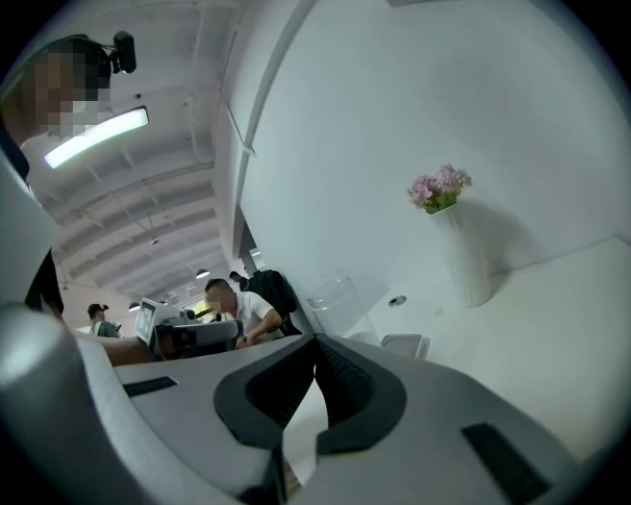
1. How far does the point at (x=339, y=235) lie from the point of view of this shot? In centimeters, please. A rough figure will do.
75 centimeters.
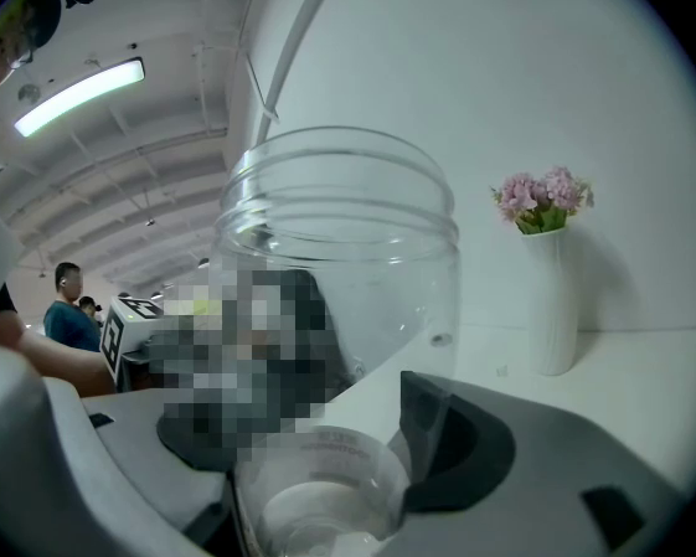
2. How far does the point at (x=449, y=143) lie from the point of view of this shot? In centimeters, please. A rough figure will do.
36 centimeters.
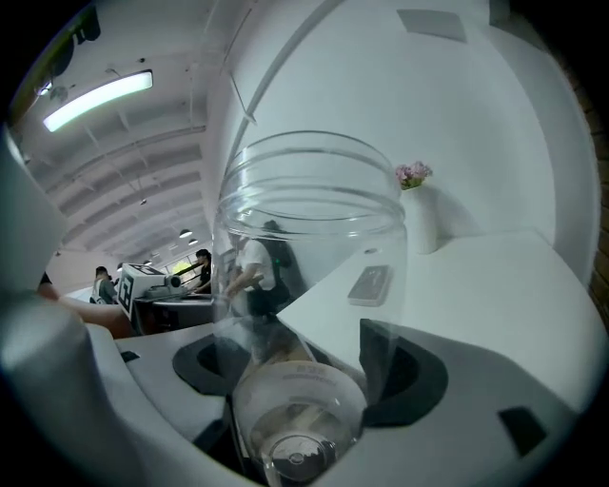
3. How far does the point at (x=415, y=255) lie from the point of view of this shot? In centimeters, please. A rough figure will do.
45 centimeters.
